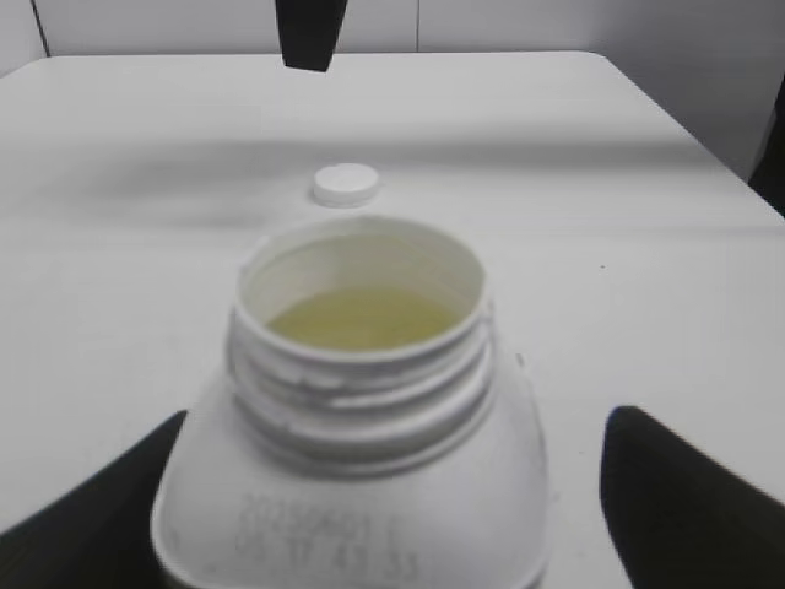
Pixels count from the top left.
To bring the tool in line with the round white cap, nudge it left.
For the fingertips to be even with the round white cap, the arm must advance 10 inches.
